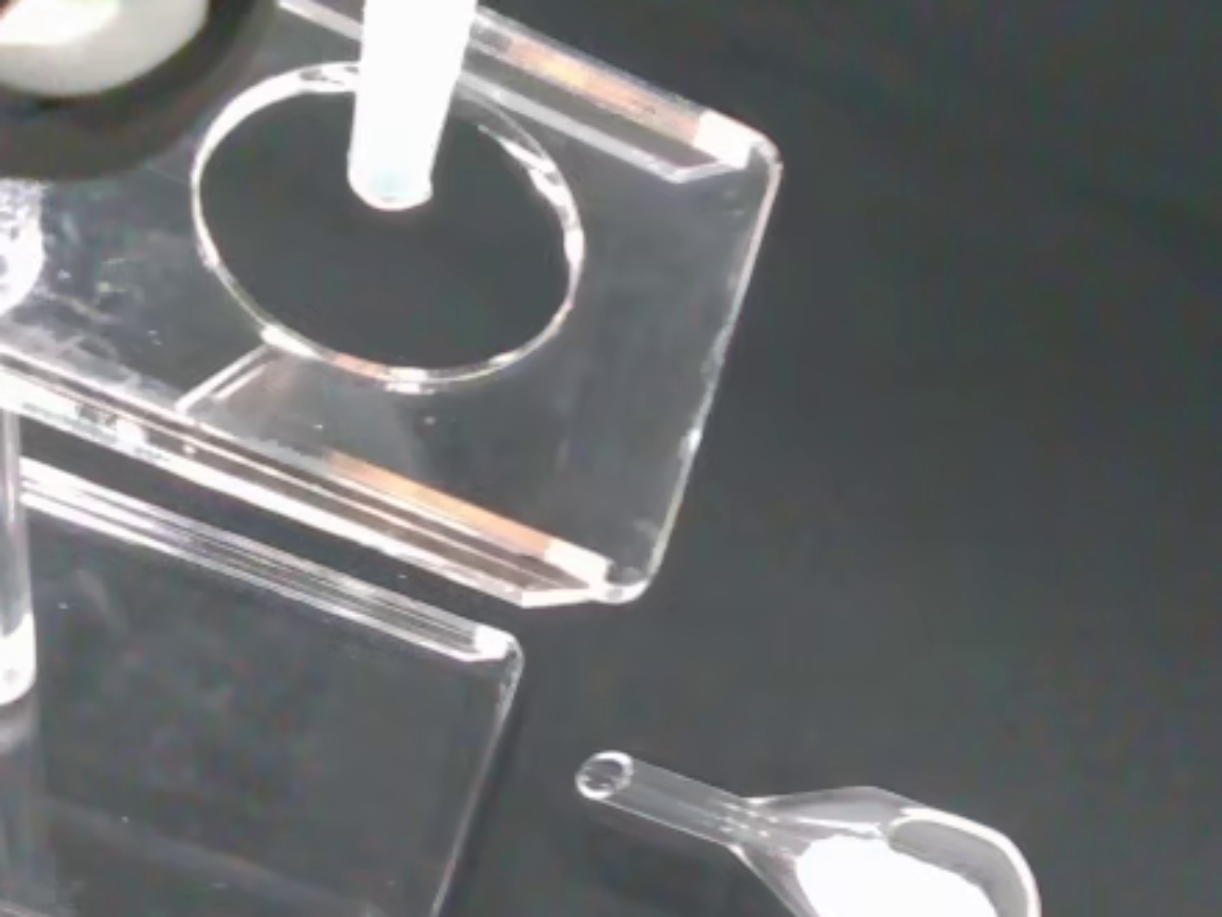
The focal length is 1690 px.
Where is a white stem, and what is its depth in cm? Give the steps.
Pixel: (398, 73)
Opposite edges: (358, 68), (457, 83)
Size in pixels = sqrt((457 - 358)**2 + (83 - 68)**2) = 100 px
Actual size ~ 1.1 cm
Depth = focal length * actual size / size in pixels = 1690 * 1.1 / 100 = 18.6 cm
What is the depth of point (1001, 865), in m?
0.377
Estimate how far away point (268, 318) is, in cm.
18.8
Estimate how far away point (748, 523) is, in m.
0.413
